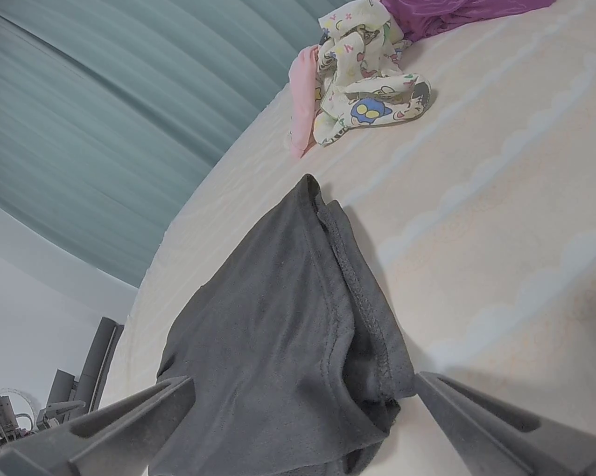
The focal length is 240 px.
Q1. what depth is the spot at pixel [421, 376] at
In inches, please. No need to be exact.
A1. approx. 3 in

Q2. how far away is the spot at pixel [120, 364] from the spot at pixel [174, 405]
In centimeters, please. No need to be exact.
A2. approx. 91 cm

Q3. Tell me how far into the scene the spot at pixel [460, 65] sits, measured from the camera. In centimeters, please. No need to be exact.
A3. approx. 20 cm

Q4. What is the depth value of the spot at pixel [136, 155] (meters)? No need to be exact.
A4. approx. 1.50 m

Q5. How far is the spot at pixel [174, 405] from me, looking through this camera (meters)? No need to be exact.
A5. approx. 0.07 m

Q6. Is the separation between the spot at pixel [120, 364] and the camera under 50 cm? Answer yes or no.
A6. no

